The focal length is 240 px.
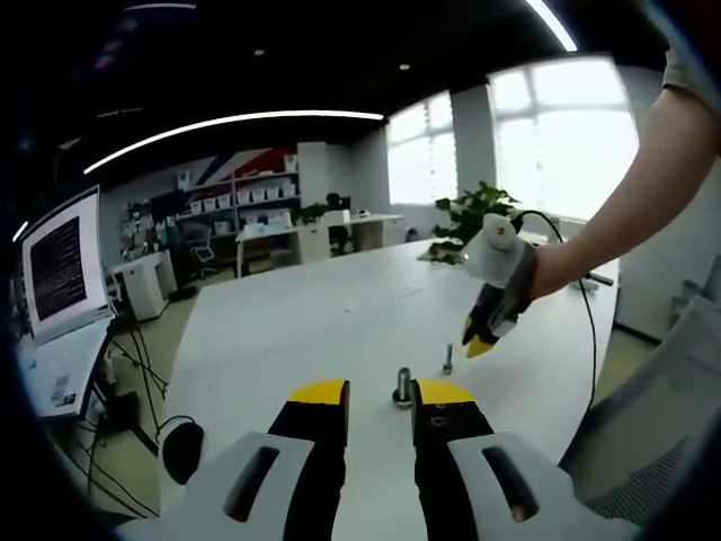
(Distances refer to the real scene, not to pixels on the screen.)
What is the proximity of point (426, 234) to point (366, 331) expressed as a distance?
3.600m

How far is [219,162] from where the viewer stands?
4.269m

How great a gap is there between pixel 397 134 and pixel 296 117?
236.9 centimetres

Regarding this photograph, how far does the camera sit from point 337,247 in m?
4.024

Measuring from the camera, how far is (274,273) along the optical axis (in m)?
1.051

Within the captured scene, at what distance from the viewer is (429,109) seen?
10.605ft

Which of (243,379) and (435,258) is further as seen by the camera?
(435,258)

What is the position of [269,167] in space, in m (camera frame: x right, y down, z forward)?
(-2.539, -2.576, 4.860)

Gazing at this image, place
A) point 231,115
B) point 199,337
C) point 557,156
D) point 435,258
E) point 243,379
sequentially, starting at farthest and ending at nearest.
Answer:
point 231,115 → point 557,156 → point 435,258 → point 199,337 → point 243,379

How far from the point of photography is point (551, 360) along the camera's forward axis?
36.0 cm

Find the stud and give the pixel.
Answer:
(403,388)

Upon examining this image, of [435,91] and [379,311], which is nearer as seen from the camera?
[379,311]

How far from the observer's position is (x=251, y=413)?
0.301 m

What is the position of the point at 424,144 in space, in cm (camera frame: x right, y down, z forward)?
(81.3, -222.3, 357.1)

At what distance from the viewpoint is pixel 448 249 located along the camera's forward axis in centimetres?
99.1

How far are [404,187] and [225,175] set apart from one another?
4.127 metres

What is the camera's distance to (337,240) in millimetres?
4001

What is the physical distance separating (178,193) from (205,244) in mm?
1705
